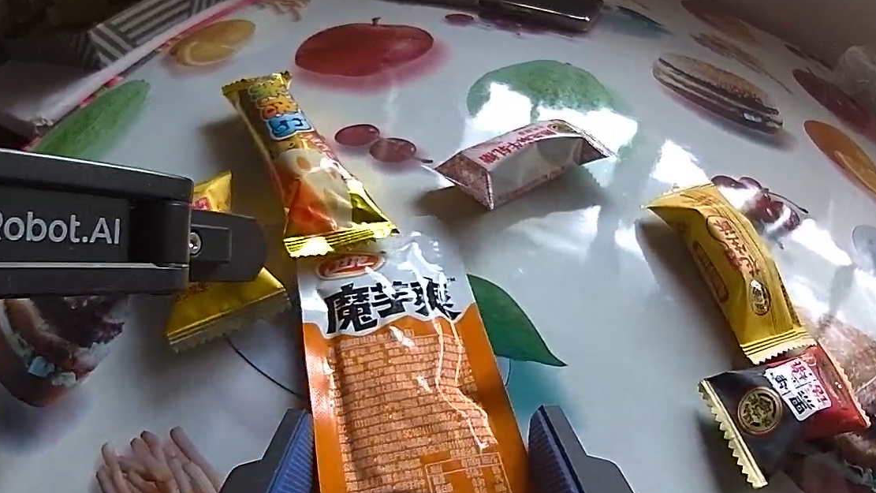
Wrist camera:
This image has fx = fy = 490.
Input: Which direction on screen, down or up, brings the orange pouch at pixel column 414, row 405 to the white-red candy at pixel column 516, row 158?
Output: up
Input: On the image's horizontal axis, does the yellow packet at pixel column 729, row 261 fall left or right of the orange pouch at pixel column 414, row 405?
Output: right
Input: The white-red candy at pixel column 516, row 158: which way does the yellow packet at pixel column 729, row 261 have to move to get there, right or left?
Output: left
Input: The dark red packet at pixel column 784, row 405 is staying where it is; to get the white-red candy at pixel column 516, row 158 there, must it go farther from the camera or closer to it?
Output: closer
